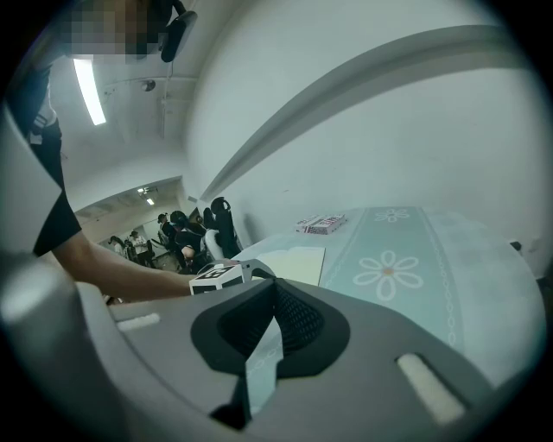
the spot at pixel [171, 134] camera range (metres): 2.14
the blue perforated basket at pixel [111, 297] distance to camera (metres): No blue perforated basket in this image.
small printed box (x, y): [321, 224]
